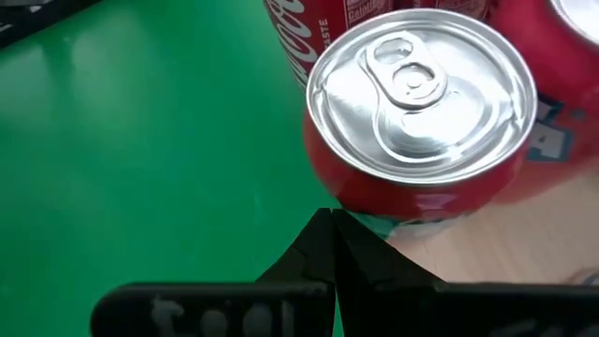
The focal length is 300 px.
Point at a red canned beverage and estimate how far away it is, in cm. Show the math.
Position in the image: (421, 93)
Edge pixels: (306, 92), (526, 136)
Size in the image = √((526 − 306)² + (136 − 92)²) = 224 px
Physical size ≈ 5.7 cm
Distance = focal length × physical size / size in the image = 300 × 5.7 / 224 = 7.6 cm
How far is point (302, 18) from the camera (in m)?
0.132
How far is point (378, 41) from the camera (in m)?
0.087
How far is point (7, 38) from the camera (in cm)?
40.4
